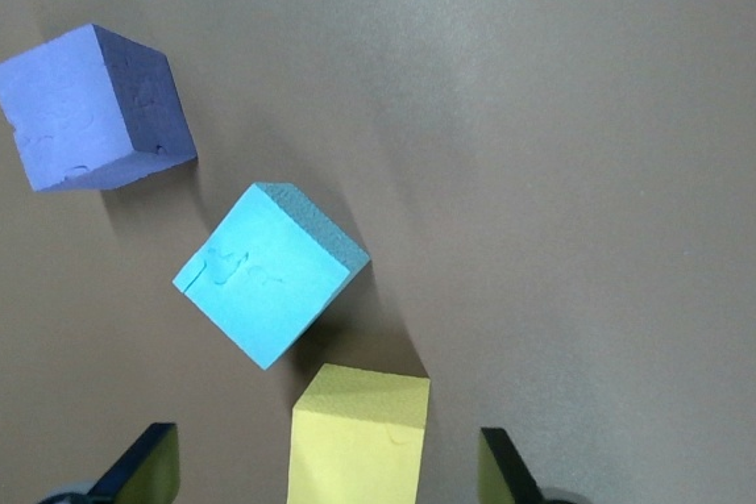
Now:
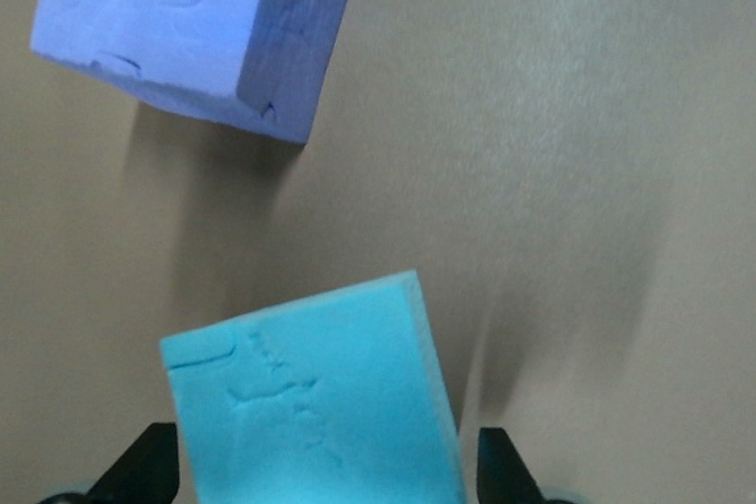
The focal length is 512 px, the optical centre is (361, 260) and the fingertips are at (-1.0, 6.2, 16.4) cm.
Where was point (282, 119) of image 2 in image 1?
[171, 149]
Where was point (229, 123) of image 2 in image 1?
[151, 171]
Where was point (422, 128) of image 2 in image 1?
[251, 108]
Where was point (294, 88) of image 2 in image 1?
[167, 131]
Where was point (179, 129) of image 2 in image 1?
[130, 192]
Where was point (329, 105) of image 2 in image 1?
[196, 127]
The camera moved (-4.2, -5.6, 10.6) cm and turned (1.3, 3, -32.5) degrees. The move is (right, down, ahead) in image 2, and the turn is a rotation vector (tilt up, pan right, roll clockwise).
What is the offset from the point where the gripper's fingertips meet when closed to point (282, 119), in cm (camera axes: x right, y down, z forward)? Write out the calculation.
Match in image 1: (171, 149)
Lens distortion: small
With the camera's turn undone = (171, 149) rotated by (-1.3, -3, 32.5) degrees = (231, 66)
Disparity in y = 66 - 119 = -53 px
Pixels from centre = 66 - 260 = -194 px
Depth = (focal length · move down - pixels from centre · move ahead) / disparity = (512 · (-5.6) - (-194) · 10.6) / (-53) = (-2867.2 - (-2056.4)) / (-53) = -810.8 / (-53) = 15.3 cm
Right of the camera = (x - centre x) · depth / focal length = (282 - 361) · 15.3 / 512 = -2.4 cm
Down from the camera = (y - centre y) · depth / focal length = (119 - 260) · 15.3 / 512 = -4.2 cm
From the fingertips = (right, down, depth) - fingertips = (-2.4, -4.2, 15.3) - (-1.0, 6.2, 16.4) = (-1.4, -10.4, -1.1) cm
Between the fingers? no
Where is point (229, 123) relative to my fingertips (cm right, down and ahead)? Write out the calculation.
Match in image 1: (151, 171)
Lens distortion: small
With the camera's turn undone = (151, 171) rotated by (-1.3, -3, 32.5) degrees = (201, 73)
Disparity in y = 73 - 123 = -50 px
Pixels from centre = 73 - 260 = -187 px
Depth = (focal length · move down - pixels from centre · move ahead) / disparity = (512 · (-5.6) - (-187) · 10.6) / (-50) = (-2867.2 - (-1982.2)) / (-50) = -885 / (-50) = 17.7 cm
Right of the camera = (x - centre x) · depth / focal length = (229 - 361) · 17.7 / 512 = -4.6 cm
Down from the camera = (y - centre y) · depth / focal length = (123 - 260) · 17.7 / 512 = -4.7 cm
From the fingertips = (right, down, depth) - fingertips = (-4.6, -4.7, 17.7) - (-1.0, 6.2, 16.4) = (-3.6, -10.9, 1.3) cm
Between the fingers? no
